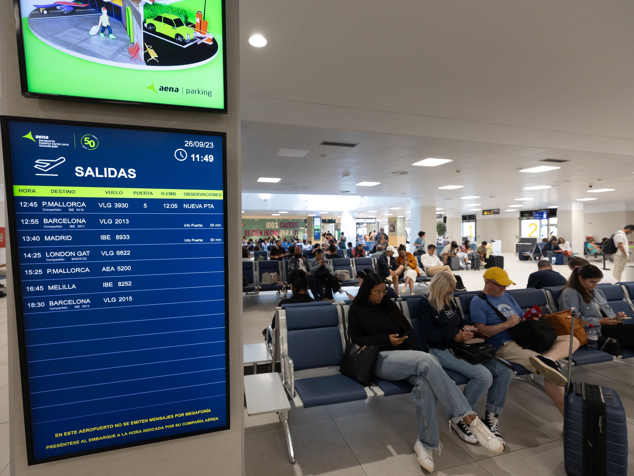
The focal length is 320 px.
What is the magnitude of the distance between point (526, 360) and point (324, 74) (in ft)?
11.4

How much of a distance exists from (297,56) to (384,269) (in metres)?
5.65

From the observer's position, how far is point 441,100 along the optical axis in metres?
4.25

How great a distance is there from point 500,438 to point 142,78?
343 centimetres

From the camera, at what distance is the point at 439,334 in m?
3.01

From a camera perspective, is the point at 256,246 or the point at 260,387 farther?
the point at 256,246

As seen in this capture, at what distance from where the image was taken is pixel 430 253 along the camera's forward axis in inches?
371

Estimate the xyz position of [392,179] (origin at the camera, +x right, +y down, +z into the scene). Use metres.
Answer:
(2.42, -1.90, 10.45)

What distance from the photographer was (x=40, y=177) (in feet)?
4.31

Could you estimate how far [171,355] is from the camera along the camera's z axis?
150cm

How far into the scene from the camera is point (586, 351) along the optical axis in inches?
131

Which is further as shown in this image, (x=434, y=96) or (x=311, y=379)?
(x=434, y=96)

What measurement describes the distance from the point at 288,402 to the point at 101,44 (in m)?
2.33

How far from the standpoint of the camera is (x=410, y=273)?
8808 mm

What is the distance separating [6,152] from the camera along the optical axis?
1.25 meters

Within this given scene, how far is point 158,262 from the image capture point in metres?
1.46

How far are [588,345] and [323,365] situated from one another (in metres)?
2.86

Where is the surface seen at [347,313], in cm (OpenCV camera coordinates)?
(31, 76, 326)

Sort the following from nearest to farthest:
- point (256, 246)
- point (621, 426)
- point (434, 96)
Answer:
point (621, 426), point (434, 96), point (256, 246)

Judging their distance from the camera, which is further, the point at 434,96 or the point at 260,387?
the point at 434,96

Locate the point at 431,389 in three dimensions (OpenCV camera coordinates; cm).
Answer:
(89, 118, 252)

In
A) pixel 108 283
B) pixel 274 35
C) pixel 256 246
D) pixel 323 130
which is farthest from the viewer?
pixel 256 246

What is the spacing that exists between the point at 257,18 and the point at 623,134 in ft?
22.6
